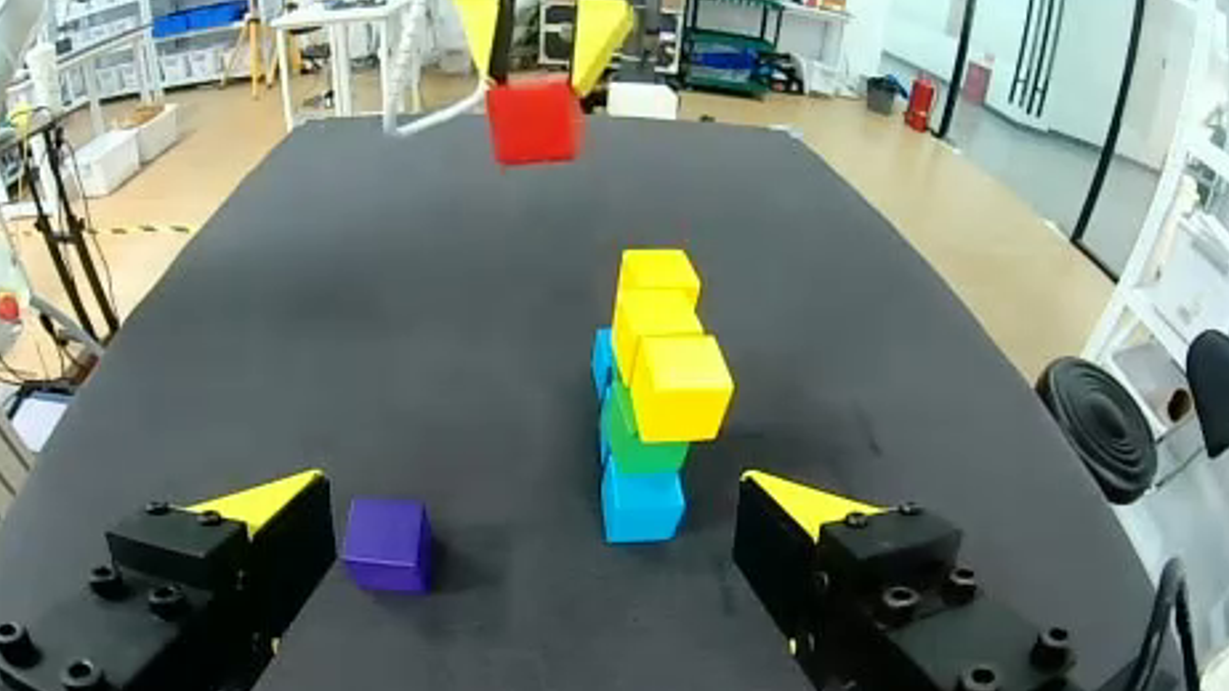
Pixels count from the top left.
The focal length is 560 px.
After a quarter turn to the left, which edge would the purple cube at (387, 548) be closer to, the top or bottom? bottom
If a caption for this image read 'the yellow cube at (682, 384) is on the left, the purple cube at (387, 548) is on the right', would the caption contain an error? yes
